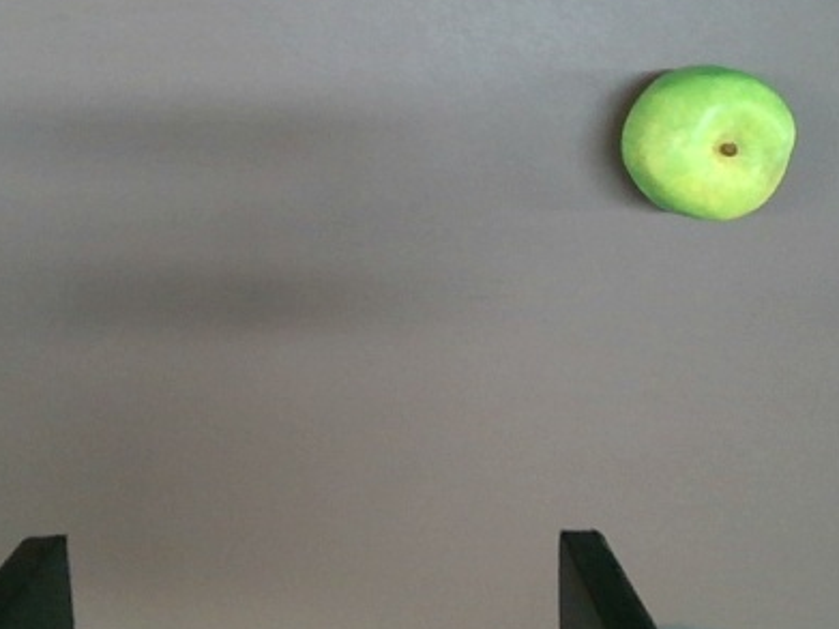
Give me the width of the round green apple, please. Use cm. No need to be exact.
Answer: 8 cm
